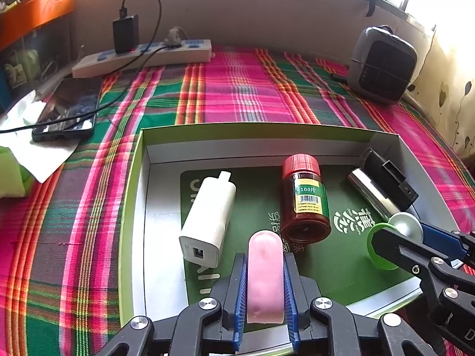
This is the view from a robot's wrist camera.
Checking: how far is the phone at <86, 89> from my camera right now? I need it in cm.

around 20 cm

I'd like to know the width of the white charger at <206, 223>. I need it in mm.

around 20 mm

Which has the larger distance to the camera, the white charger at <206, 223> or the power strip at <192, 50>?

the power strip

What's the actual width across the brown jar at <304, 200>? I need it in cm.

around 3 cm

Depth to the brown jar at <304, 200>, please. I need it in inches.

around 5 in

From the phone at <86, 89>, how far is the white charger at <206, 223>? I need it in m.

around 0.28 m

